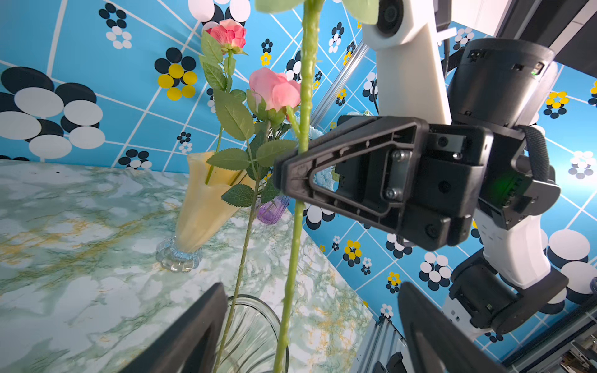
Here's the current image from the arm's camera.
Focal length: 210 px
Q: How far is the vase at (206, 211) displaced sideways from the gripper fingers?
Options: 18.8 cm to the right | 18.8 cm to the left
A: 18.8 cm to the left
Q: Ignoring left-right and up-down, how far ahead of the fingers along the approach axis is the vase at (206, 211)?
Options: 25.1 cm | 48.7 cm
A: 25.1 cm
